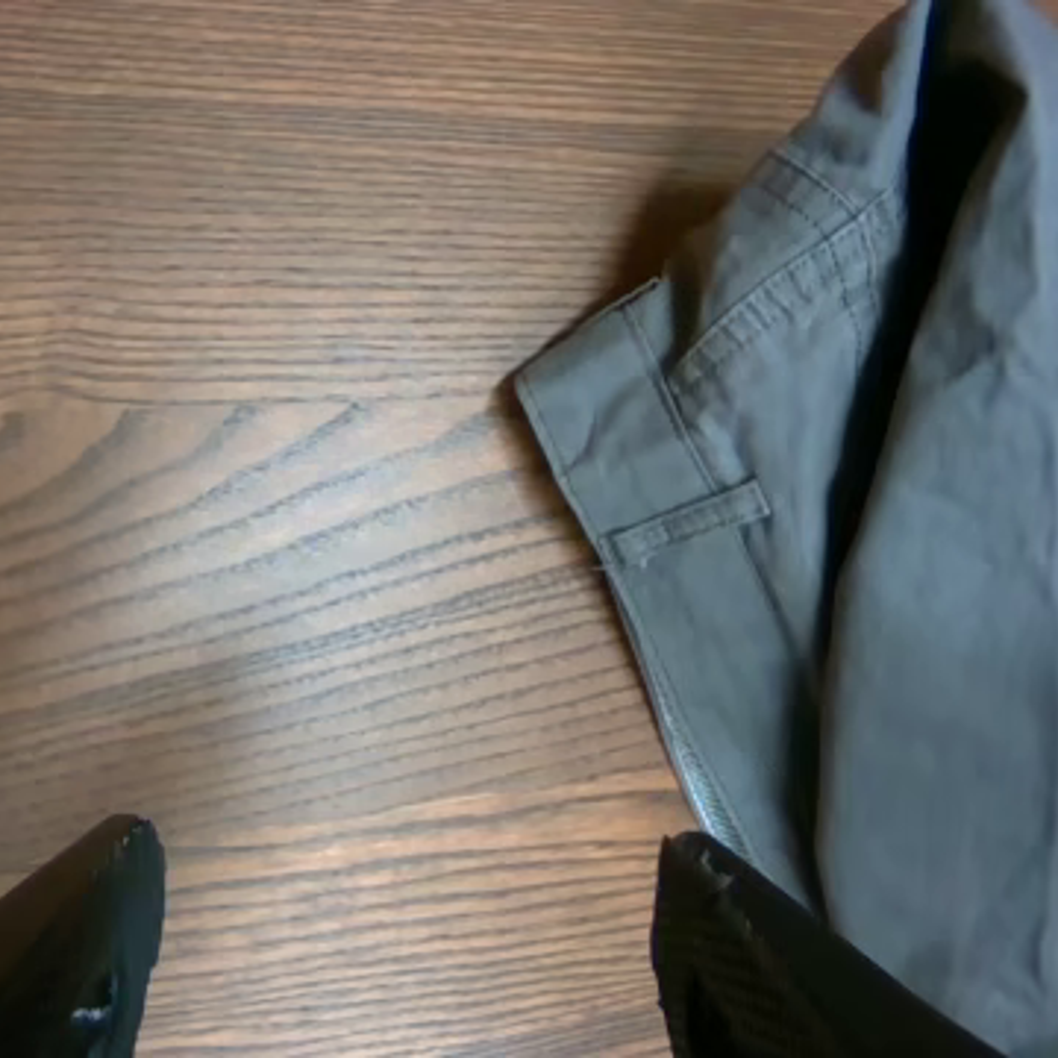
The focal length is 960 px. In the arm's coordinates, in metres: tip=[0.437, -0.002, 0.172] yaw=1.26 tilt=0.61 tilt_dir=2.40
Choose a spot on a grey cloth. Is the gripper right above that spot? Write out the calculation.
Grey cloth: at (950, 430)
Spot straight below the gripper: (231, 705)
Error right in the picture ≈ 0.166 m
Error up in the picture ≈ 0.073 m
Picture right, in the arm's axes = (cos(yaw), sin(yaw)) = (cos(1.26), sin(1.26)) = (0.306, 0.952)
Picture up, in the arm's axes = (-sin(yaw), cos(yaw)) = (-0.952, 0.306)
Move = error right × picture right + error up × picture up = 0.166 × (0.306, 0.952) + 0.073 × (-0.952, 0.306) = (-0.019, 0.180) m
Target = tip + move = (0.437, -0.002) + (-0.019, 0.180) = (0.418, 0.178) m
Distance to move = √((-0.019)² + 0.180²) = 0.181 m
Lined up (within 0.02 m)? 0.181 ≥ 0.02, so no
